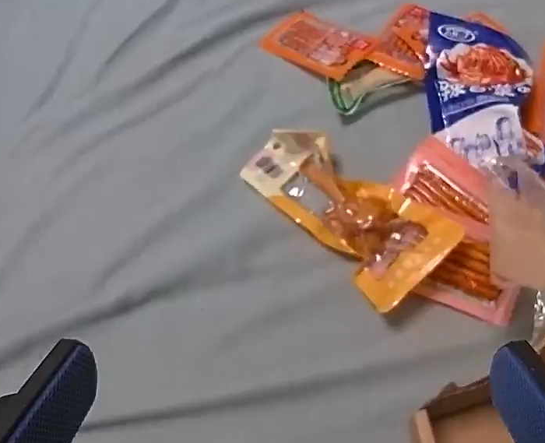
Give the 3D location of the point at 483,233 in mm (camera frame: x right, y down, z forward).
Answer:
(155, 10, 329)

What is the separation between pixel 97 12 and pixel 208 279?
1.379 feet

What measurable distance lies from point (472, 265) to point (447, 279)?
21mm

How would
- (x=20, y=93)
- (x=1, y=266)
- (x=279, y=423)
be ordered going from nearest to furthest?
(x=279, y=423) < (x=1, y=266) < (x=20, y=93)

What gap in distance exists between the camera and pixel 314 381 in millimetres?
324

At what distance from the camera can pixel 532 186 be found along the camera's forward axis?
227 millimetres

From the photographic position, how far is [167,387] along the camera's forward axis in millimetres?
342

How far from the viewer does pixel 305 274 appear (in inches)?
14.13

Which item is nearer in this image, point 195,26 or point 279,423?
point 279,423

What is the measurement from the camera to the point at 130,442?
1.078ft

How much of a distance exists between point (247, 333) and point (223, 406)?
57mm

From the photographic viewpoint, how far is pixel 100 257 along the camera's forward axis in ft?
1.313

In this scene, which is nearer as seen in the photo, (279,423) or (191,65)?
(279,423)

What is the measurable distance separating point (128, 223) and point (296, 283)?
15.9 cm

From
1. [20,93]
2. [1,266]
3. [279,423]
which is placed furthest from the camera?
[20,93]

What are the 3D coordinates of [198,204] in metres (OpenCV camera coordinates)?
(-0.062, -0.014, 0.402)

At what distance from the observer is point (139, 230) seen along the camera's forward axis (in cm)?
40.4

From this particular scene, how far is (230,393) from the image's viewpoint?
0.331 metres

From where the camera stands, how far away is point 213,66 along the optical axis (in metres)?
0.470

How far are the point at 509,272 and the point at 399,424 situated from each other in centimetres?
13.4

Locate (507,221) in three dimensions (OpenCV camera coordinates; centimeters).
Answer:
(12.7, 0.1, 23.8)

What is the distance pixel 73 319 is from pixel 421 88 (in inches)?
14.47
